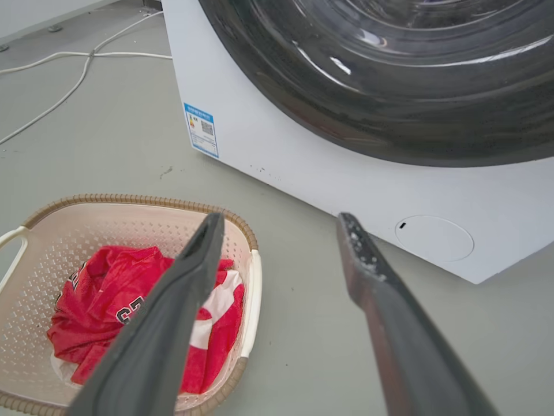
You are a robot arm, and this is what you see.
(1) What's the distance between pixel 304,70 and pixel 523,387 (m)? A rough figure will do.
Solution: 0.57 m
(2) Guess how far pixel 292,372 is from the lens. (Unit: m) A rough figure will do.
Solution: 0.41 m
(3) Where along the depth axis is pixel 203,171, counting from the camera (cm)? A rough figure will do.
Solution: 63 cm
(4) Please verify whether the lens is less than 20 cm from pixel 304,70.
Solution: no
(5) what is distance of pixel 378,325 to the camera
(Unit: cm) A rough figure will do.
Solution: 7 cm
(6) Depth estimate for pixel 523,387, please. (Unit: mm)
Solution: 424 mm
